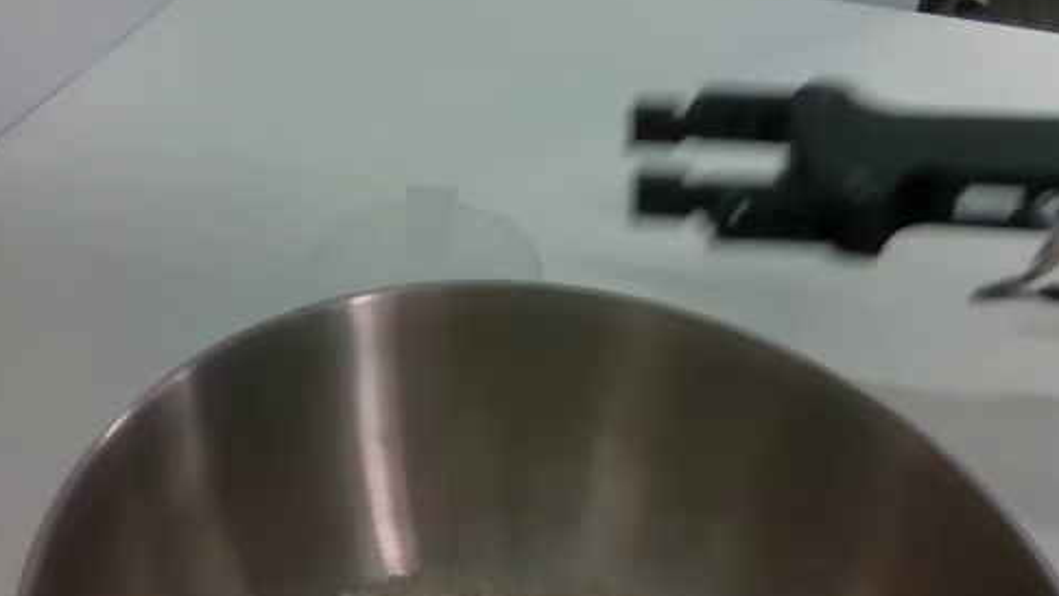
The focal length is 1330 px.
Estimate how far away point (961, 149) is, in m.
0.408
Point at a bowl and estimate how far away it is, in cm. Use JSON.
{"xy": [549, 459], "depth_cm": 39.1}
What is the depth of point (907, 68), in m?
0.693
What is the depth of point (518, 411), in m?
0.391
